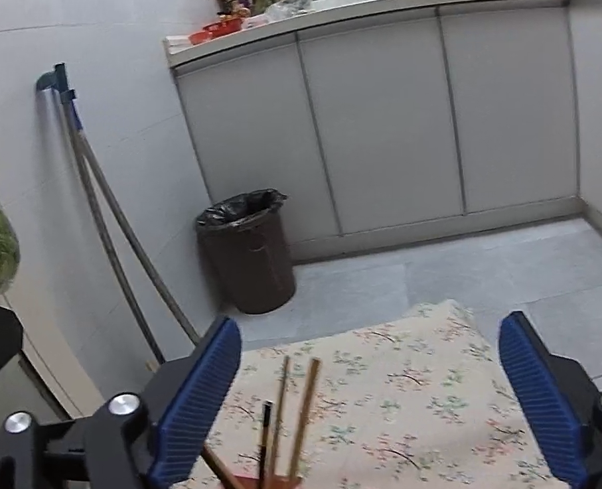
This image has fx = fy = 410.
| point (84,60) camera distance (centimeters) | 76.4 |
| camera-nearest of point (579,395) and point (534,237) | point (579,395) |
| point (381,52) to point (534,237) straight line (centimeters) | 74.8 |
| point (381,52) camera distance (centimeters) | 103.6 |
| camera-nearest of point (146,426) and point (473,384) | point (146,426) |
